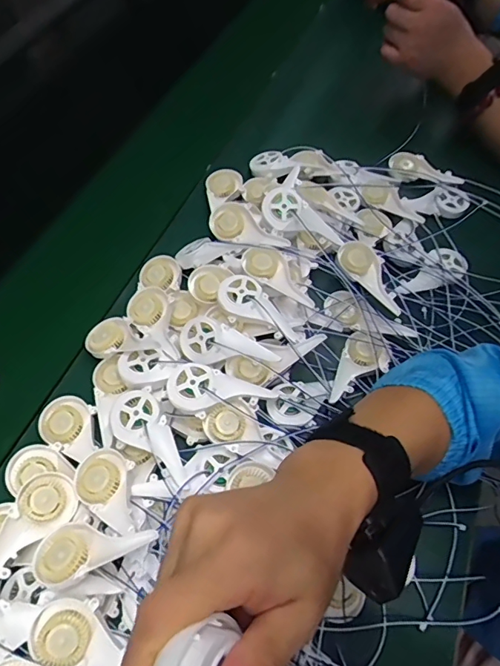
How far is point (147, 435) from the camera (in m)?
0.371
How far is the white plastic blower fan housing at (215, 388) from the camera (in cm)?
39.6
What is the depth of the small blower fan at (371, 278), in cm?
48.2
